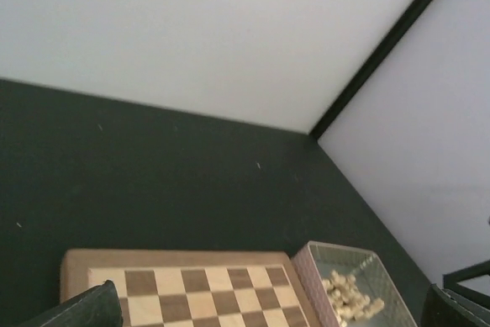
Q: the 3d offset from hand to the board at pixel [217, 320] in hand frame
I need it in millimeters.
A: 60 millimeters to the left, 204 millimeters down and 185 millimeters forward
